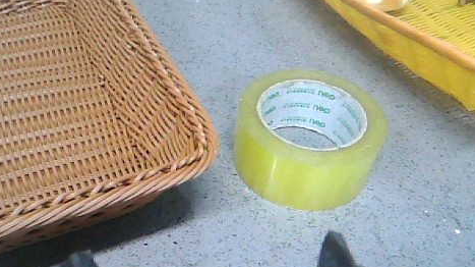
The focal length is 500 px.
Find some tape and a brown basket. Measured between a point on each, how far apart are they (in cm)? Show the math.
Tape: at (298, 175), depth ≈ 34.3 cm
Brown basket: at (48, 118), depth ≈ 39.4 cm
Offset in the image plane ≈ 19.5 cm
Depth offset = 39.4 - 34.3 = 5.1 cm
Distance = √(offset in the image plane² + depth offset²) = √(19.5² + 5.1²) = 20.2 cm
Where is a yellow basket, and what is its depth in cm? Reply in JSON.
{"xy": [463, 33], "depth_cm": 53.4}
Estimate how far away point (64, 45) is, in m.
0.459
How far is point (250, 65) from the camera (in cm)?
48.6
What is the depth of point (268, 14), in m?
0.551
